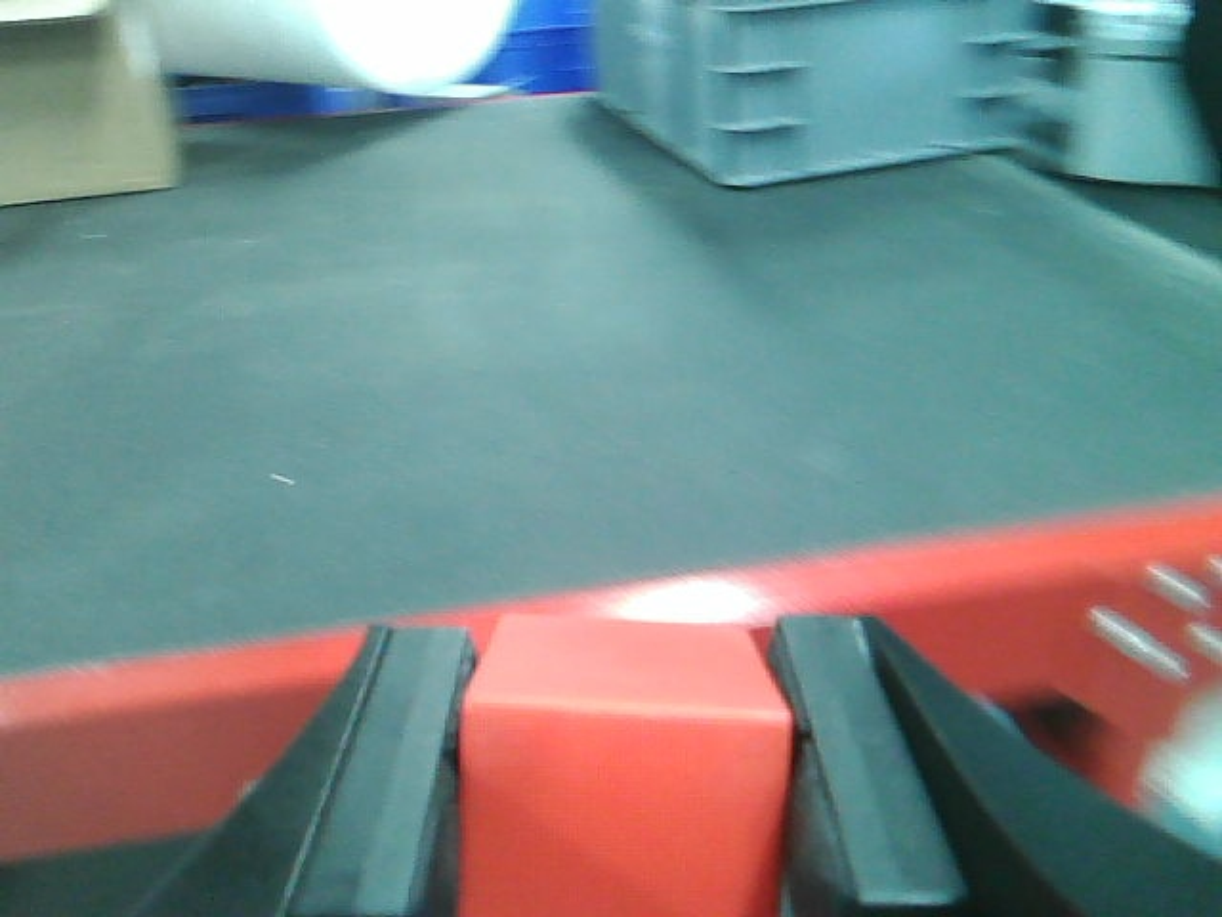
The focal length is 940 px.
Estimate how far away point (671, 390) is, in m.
0.745
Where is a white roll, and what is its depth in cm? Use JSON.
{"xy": [342, 29], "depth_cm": 134.5}
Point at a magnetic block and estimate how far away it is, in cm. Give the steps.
Position in the image: (627, 810)
Opposite edges: (460, 765), (788, 769)
Apparent size = sqrt((788 - 460)^2 + (769 - 765)^2) = 328 px
Actual size: about 3.2 cm
Depth = focal length * actual size / apparent size = 940 * 3.2 / 328 = 9.2 cm
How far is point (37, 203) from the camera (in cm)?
123.8
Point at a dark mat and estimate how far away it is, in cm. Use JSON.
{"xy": [571, 342], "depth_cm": 81.9}
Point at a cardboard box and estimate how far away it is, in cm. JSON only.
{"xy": [79, 125], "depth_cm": 119.7}
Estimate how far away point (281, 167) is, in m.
1.339
